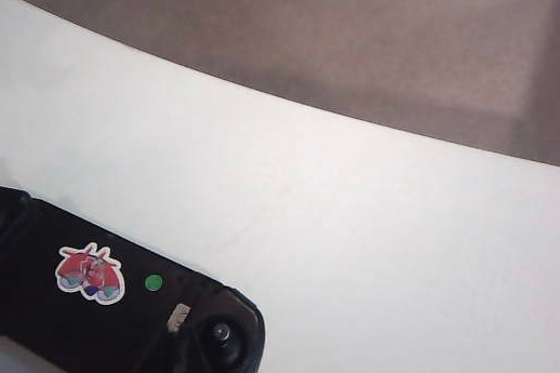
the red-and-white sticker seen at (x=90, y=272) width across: 3.9 cm.
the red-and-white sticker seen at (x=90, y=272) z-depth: 29.1 cm.
